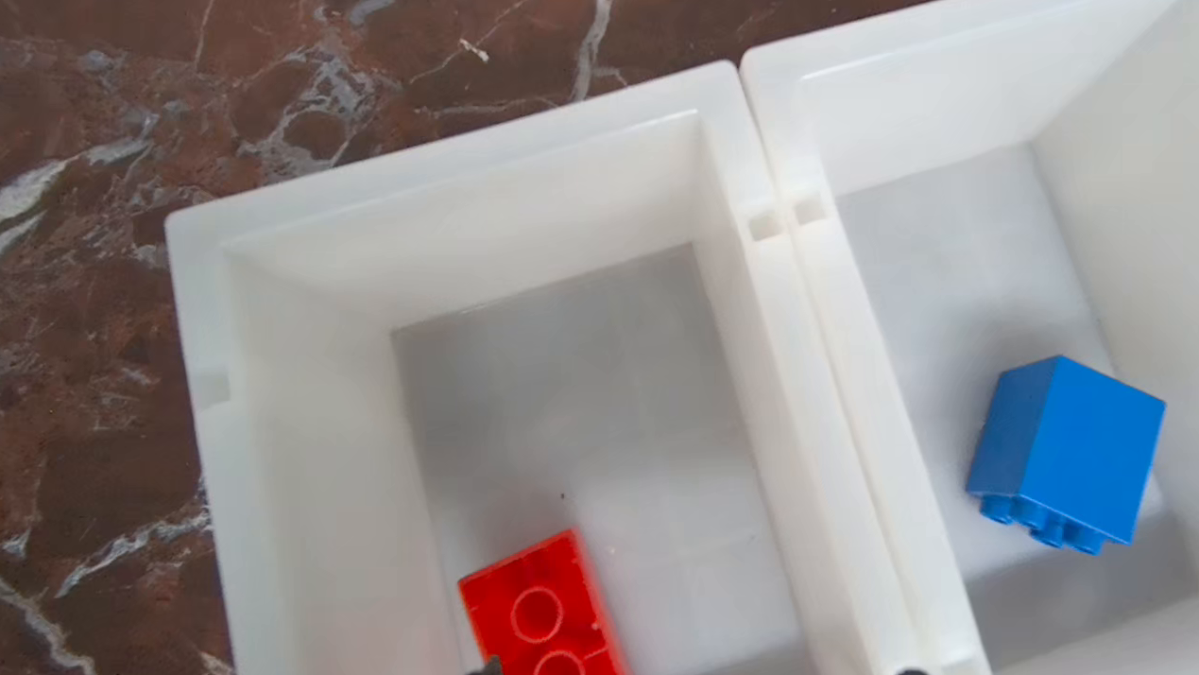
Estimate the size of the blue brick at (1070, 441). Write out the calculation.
Real size ≈ 4.5 cm
Endpoints: (1040, 540), (1092, 370)
Apparent size = √((1092 − 1040)² + (540 − 370)²) = 178 px
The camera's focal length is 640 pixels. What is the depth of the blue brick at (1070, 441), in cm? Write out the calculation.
Distance = focal length × real size ÷ apparent size = 640 × 4.5 ÷ 178 = 16.2 cm
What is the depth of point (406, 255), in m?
0.154
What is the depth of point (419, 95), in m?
0.217
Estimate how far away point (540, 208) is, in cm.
15.2
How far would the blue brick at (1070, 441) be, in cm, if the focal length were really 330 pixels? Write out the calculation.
Distance = focal length × real size ÷ apparent size = 330 × 4.5 ÷ 178 = 8.3 cm
